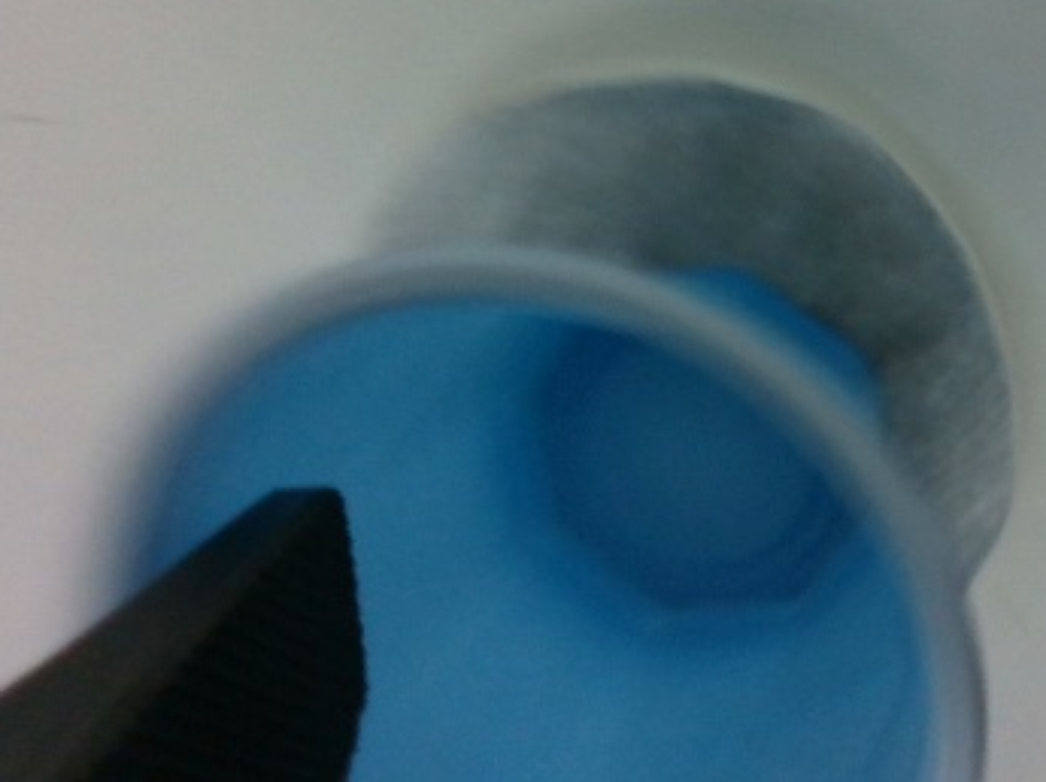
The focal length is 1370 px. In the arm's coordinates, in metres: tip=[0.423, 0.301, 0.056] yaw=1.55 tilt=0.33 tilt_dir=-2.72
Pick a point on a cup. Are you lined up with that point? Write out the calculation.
Cup: pixel (632, 471)
Going straight down, the gripper lands at: (829, 505)
Offset right in the image: about -0.025 m
Offset up in the image: about 0.003 m
Image right, in the arm's axes = (cos(yaw), sin(yaw)) = (cos(1.55), sin(1.55)) = (0.021, 1.000)
Image up, in the arm's axes = (-sin(yaw), cos(yaw)) = (-1.000, 0.021)
Move = offset right * image right + offset up * image up = -0.025 * (0.021, 1.000) + 0.003 * (-1.000, 0.021) = (-0.004, -0.025) m
Goal = tip + move = (0.423, 0.301) + (-0.004, -0.025) = (0.419, 0.276) m
Length of the move = sqrt((-0.004)^2 + (-0.025)^2) = 0.025 m
Lined up (within 0.02 m)? 0.025 >= 0.02, so no
